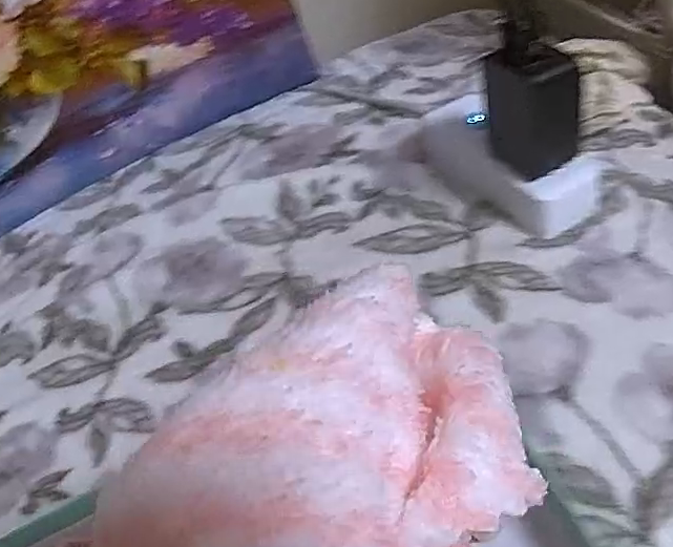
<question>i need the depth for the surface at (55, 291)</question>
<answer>Looks like 429 mm.</answer>
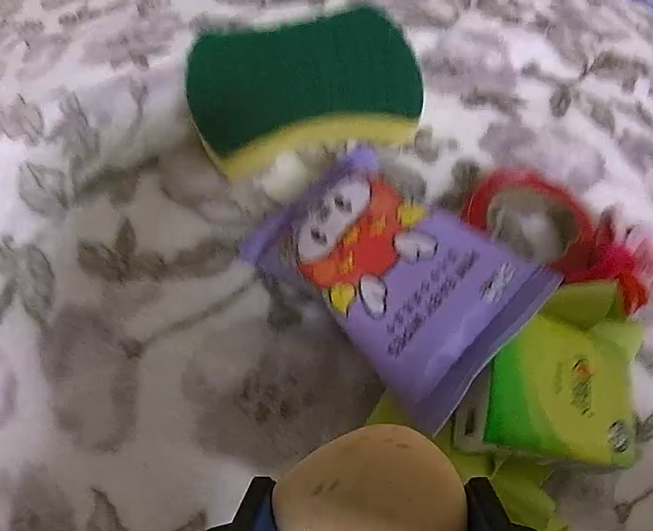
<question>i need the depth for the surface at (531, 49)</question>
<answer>Looks like 230 mm.</answer>
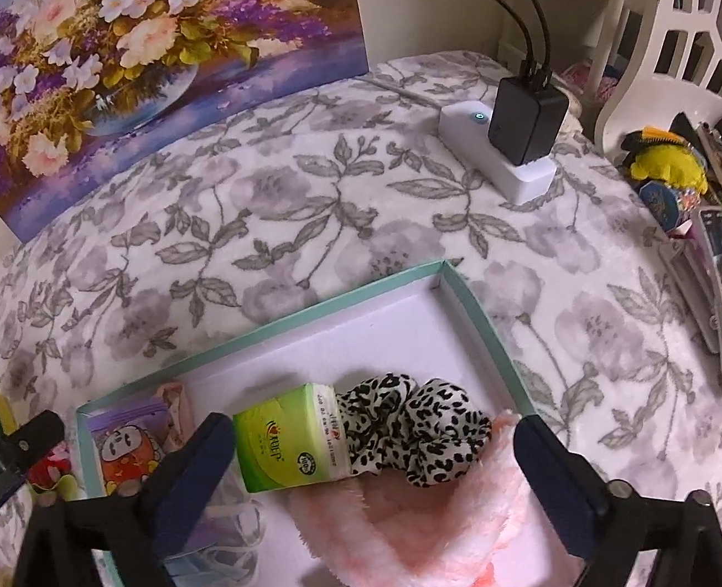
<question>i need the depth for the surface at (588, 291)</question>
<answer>Looks like 216 mm.</answer>
